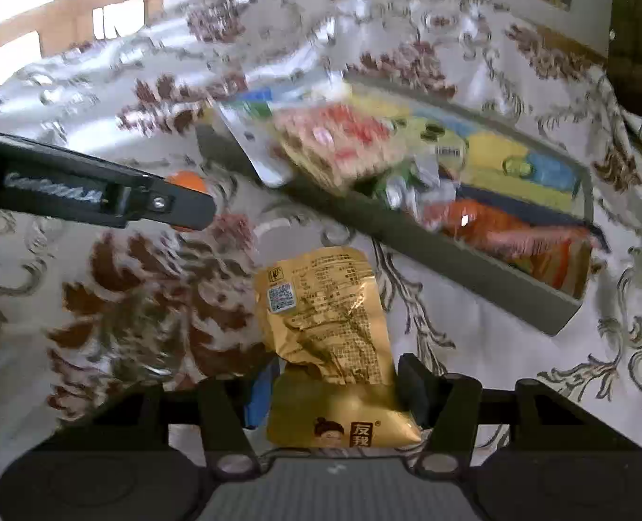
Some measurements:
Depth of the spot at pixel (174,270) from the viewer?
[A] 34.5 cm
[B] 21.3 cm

B

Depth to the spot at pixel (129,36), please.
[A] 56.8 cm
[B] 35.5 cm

B

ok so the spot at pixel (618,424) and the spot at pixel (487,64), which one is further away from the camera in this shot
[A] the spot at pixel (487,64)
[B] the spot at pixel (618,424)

A

